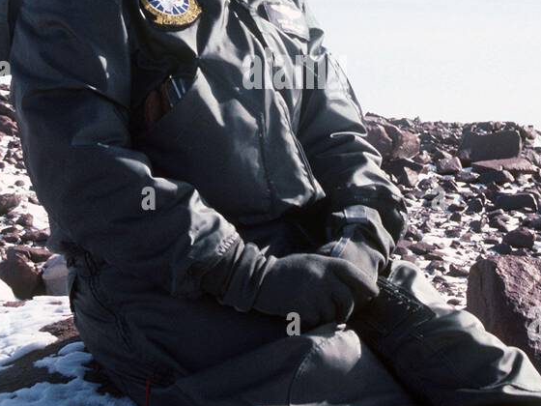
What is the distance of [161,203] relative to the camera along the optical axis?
231cm

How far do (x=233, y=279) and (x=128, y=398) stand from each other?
2.12 feet

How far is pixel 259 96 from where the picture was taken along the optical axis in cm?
259

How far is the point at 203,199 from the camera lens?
2471mm

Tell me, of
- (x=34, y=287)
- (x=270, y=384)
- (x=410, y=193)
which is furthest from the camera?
(x=410, y=193)

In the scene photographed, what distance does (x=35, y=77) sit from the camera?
7.78 feet

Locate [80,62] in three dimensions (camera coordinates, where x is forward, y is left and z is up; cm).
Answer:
(234, 47, 35)

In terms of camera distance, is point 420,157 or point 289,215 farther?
point 420,157

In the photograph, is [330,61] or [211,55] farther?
[330,61]

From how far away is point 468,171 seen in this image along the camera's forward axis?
28.0 feet

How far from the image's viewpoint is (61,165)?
2.33 m

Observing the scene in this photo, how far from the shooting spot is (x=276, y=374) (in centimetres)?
229

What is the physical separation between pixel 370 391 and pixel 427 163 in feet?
21.3

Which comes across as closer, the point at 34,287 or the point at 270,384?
the point at 270,384

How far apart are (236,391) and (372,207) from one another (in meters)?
0.72

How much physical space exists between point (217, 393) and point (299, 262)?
0.37 metres

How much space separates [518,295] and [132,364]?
1.57 meters

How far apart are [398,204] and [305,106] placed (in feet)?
1.38

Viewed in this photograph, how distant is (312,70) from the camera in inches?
115

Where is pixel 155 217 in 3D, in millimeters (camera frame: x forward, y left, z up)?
(2303, 277, -32)

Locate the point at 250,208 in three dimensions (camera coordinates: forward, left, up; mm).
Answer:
(2562, 53, -13)

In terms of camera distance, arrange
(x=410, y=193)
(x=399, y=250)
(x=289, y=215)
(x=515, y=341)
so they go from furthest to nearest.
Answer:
(x=410, y=193) > (x=399, y=250) > (x=515, y=341) > (x=289, y=215)

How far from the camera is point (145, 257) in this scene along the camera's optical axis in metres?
2.34
